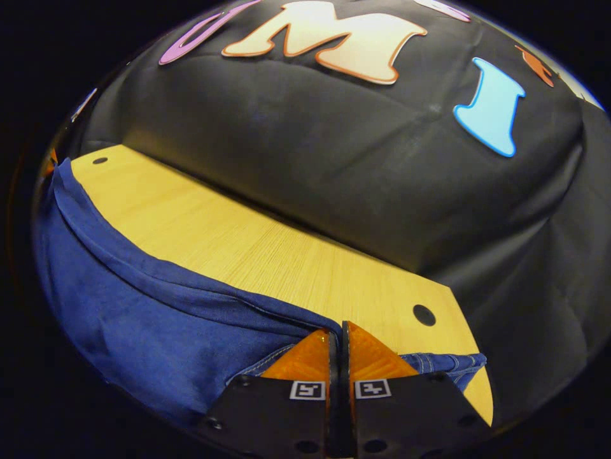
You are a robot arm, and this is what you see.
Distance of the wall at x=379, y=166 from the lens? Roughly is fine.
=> 0.31 m
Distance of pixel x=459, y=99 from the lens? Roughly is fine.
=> 0.21 m
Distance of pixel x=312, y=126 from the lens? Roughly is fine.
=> 0.29 m
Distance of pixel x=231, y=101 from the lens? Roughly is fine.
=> 0.29 m
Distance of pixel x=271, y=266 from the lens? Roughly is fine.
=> 0.29 m
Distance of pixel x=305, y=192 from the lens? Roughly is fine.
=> 0.36 m
